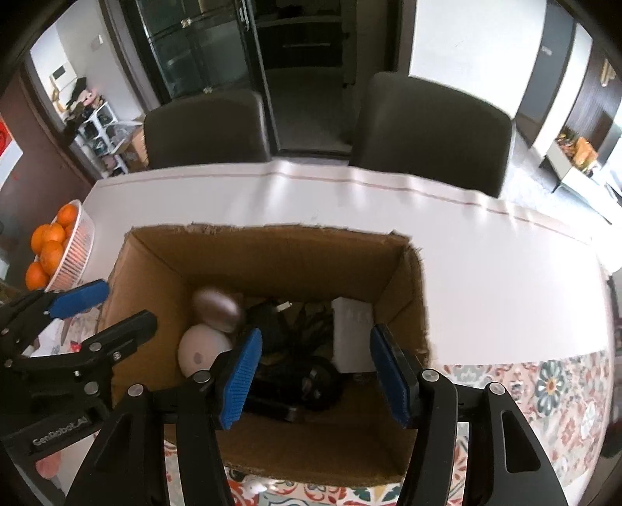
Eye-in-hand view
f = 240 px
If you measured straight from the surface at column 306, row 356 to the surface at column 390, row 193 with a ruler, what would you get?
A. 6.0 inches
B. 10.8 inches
B.
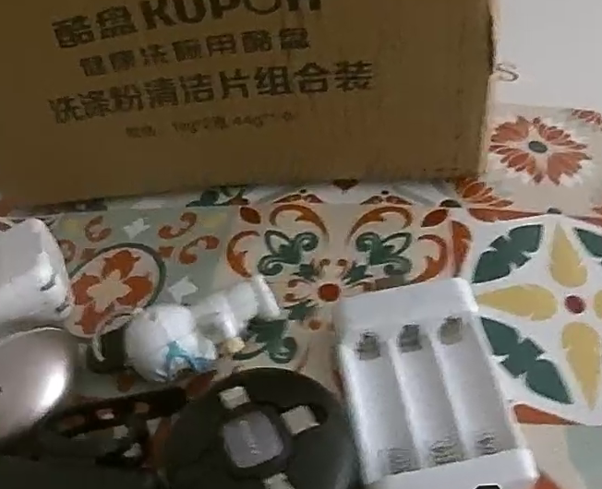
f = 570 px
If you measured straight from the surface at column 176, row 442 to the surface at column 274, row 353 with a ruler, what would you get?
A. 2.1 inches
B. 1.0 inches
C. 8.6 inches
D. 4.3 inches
A.
